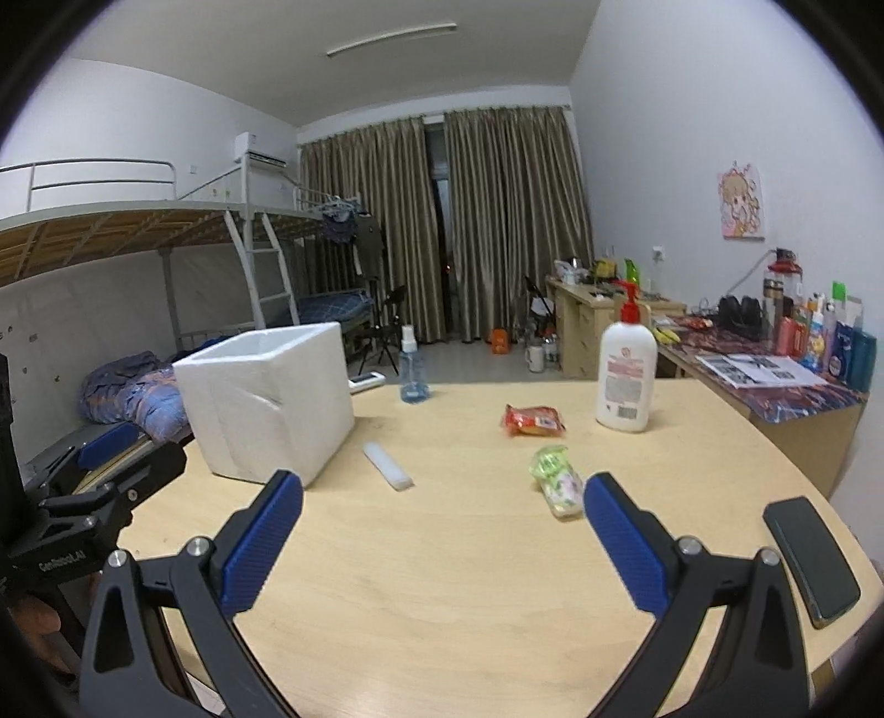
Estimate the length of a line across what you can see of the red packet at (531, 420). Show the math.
True span: about 8.2 cm
Opposite edges: (501, 420), (562, 421)
Apparent span = sqrt((562 - 501)^2 + (421 - 420)^2) = 61 px
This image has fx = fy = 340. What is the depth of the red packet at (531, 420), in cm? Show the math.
Distance = focal length * true span / apparent span = 340 * 8.2 / 61 = 45.7 cm
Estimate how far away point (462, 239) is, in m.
3.413
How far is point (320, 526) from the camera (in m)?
0.296
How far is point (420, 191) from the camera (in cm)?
333.7
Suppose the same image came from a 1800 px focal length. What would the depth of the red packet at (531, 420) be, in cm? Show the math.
Distance = focal length * true span / apparent span = 1800 * 8.2 / 61 = 242.0 cm
